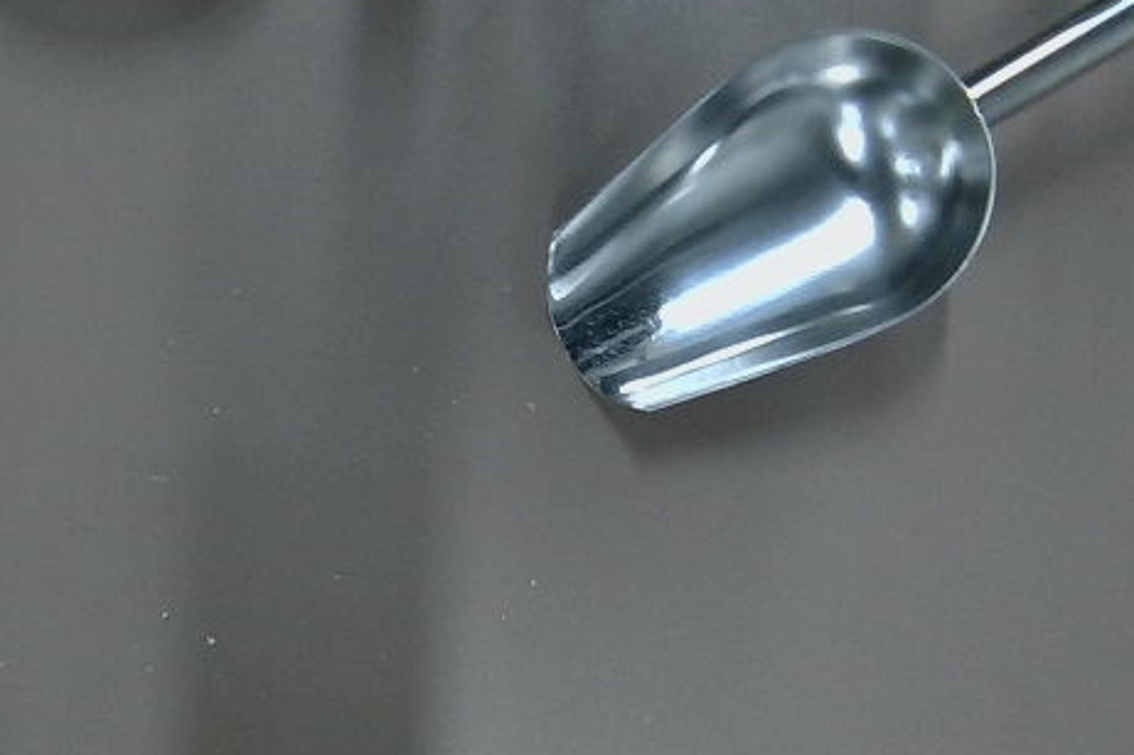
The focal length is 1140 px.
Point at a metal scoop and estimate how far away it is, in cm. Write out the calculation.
Pixel: (812, 200)
Edge pixels: (856, 32), (968, 256)
Apparent span = √((968 - 856)² + (256 - 32)²) = 250 px
Physical span ≈ 8.2 cm
Depth = focal length × physical span / apparent span = 1140 × 8.2 / 250 = 37.4 cm
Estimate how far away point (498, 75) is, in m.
0.419
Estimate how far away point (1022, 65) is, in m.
0.358
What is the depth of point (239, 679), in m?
0.415
